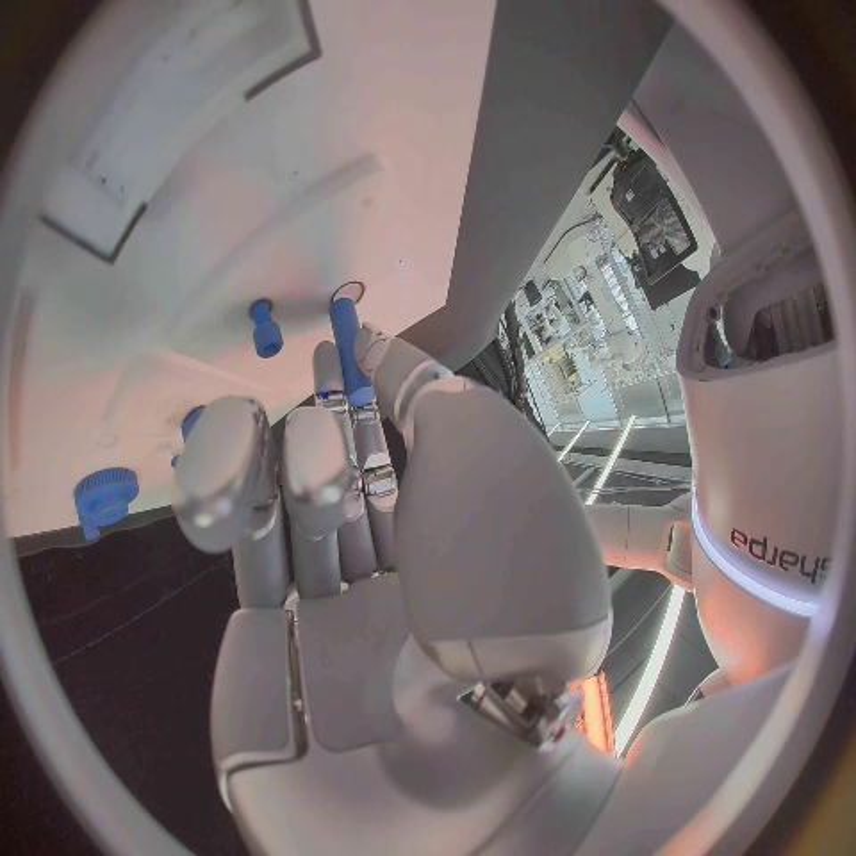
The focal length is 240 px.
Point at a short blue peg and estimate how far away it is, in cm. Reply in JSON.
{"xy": [264, 325], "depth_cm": 9.1}
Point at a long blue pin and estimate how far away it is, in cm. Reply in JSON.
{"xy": [346, 345], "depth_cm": 12.6}
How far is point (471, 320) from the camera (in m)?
0.34
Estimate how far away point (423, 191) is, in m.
0.10
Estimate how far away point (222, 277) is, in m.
0.07
